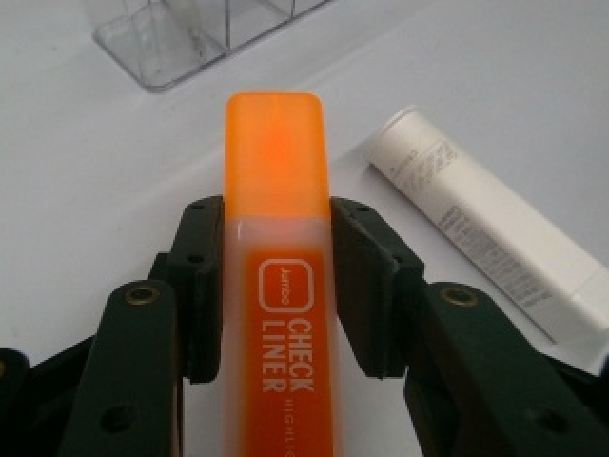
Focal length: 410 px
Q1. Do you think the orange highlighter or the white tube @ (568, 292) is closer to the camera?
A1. the orange highlighter

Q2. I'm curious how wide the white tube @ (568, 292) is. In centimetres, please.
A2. 2.5 centimeters

